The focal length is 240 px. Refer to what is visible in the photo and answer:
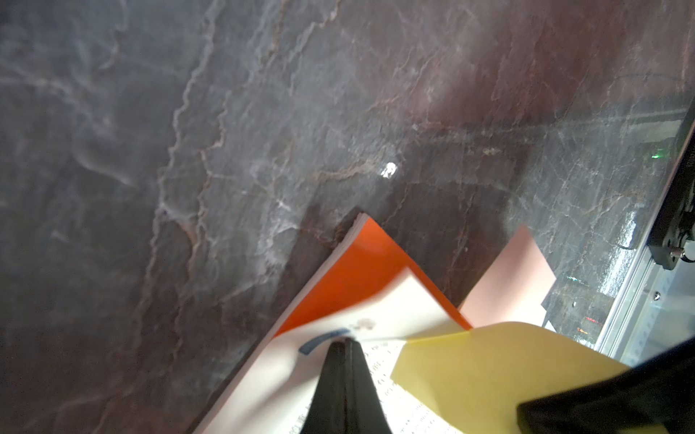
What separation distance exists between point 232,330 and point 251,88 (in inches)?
2.85

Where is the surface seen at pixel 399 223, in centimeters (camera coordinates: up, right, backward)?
(-0.4, 2.3, -10.5)

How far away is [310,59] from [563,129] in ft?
0.525

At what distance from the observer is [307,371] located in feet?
0.299

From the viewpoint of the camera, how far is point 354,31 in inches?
3.28

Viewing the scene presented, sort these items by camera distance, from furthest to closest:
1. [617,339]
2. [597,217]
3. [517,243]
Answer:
[617,339] > [597,217] > [517,243]

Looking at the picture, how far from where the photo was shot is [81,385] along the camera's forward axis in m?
0.066

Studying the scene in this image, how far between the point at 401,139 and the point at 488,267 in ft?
0.295

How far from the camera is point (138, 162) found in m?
0.064

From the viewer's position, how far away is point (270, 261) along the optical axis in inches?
3.26

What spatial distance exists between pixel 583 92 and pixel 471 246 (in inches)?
4.80

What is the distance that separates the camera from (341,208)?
0.091m

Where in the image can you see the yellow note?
(488,369)

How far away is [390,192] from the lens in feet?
0.327

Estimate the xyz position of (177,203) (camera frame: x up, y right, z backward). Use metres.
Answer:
(0.003, -0.048, -0.069)

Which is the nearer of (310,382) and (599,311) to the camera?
(310,382)

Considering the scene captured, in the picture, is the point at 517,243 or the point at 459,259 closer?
the point at 459,259

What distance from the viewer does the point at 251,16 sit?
0.228 ft
